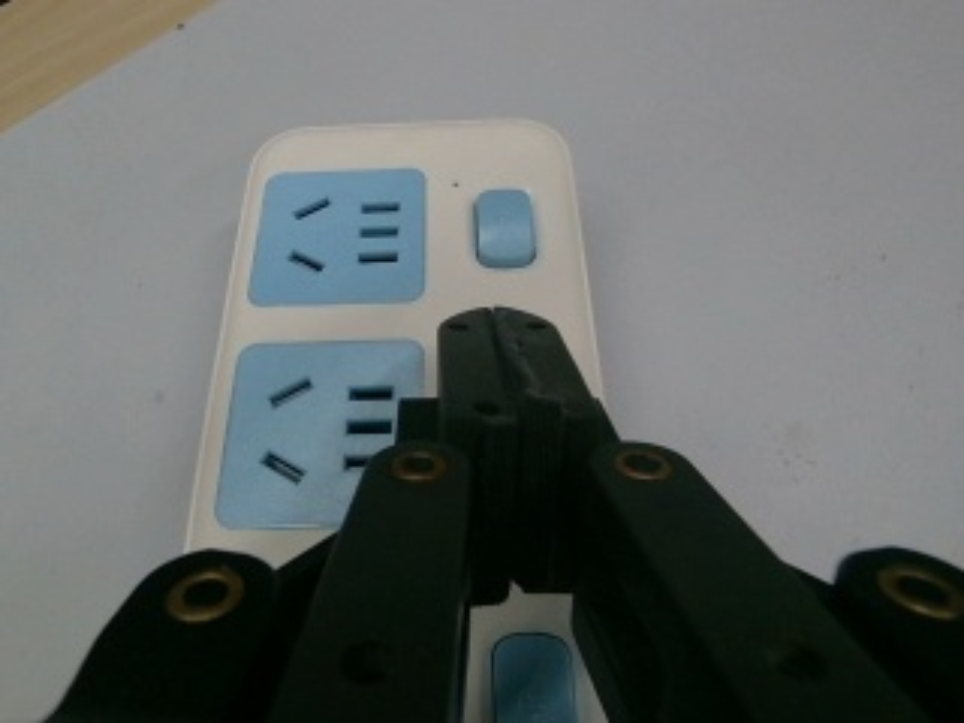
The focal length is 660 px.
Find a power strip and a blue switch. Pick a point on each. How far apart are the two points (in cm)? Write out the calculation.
Power strip: pixel (408, 227), depth ≈ 13.2 cm
Blue switch: pixel (504, 215), depth ≈ 13.1 cm
Gap in the image plane ≈ 1.9 cm
Depth gap = 13.2 − 13.1 = 0.1 cm
Distance = √(gap in the image plane² + depth gap²) = √(1.9² + 0.1²) = 1.9 cm
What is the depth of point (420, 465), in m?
0.07
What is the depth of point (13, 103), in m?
0.23
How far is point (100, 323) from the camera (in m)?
0.16
